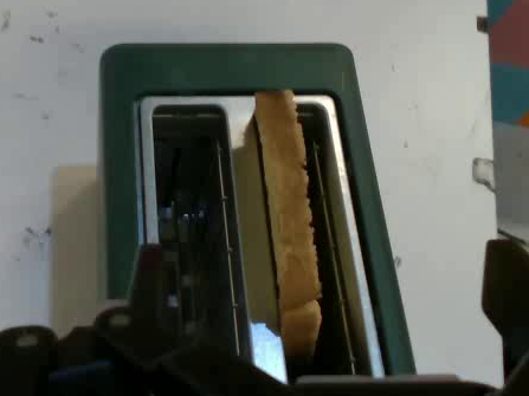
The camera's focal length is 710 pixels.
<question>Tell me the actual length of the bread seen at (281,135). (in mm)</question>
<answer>112 mm</answer>
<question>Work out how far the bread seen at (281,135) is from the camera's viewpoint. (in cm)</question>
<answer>27.3 cm</answer>
